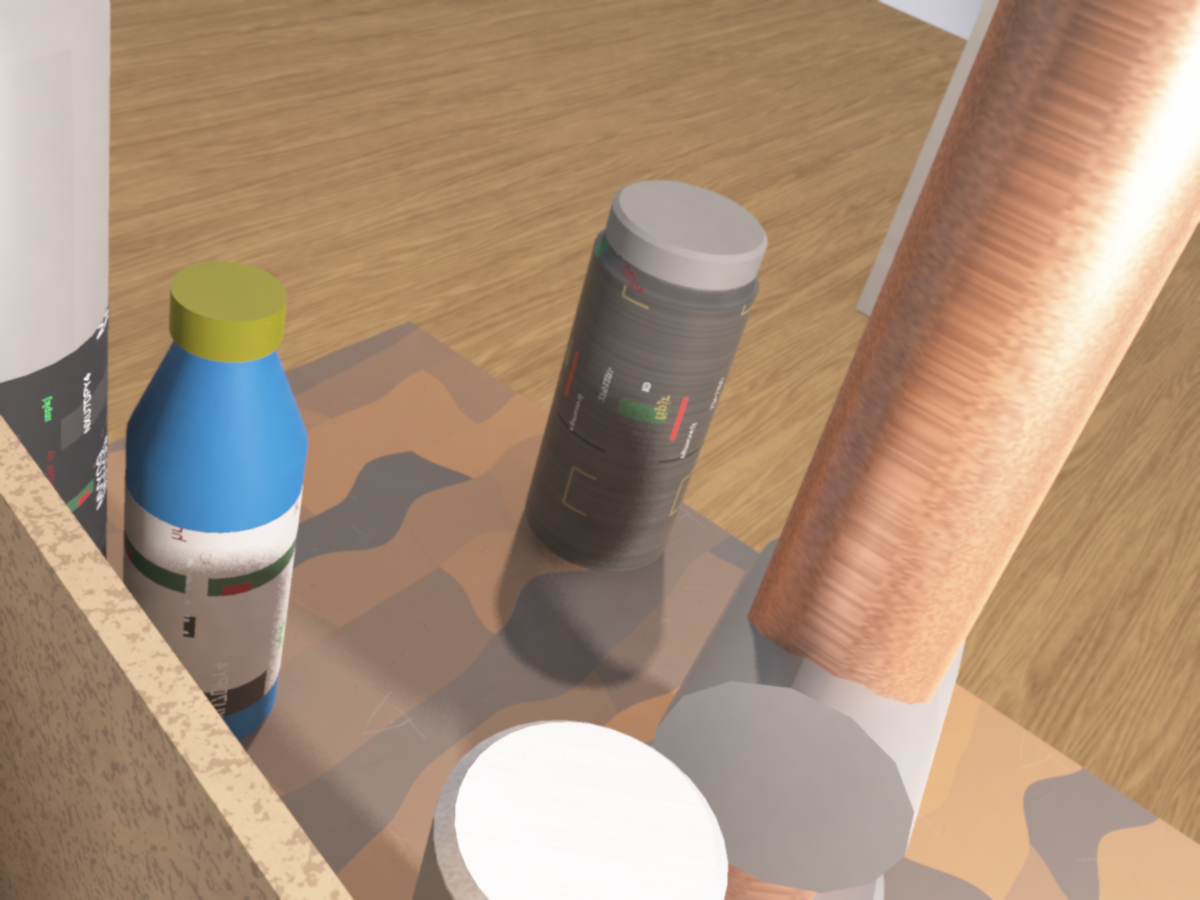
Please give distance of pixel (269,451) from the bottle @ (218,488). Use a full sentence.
The actual distance between pixel (269,451) and the bottle @ (218,488) is close to 1.7 cm.
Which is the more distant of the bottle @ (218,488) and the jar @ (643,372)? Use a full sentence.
Comparing how far the bottle @ (218,488) and the jar @ (643,372) are from the camera, the farther is the jar.
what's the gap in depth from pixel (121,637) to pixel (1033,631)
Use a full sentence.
From the camera, pixel (1033,631) is more distant than pixel (121,637) by 166.0 cm.
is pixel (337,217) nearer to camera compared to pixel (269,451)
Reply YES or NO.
NO
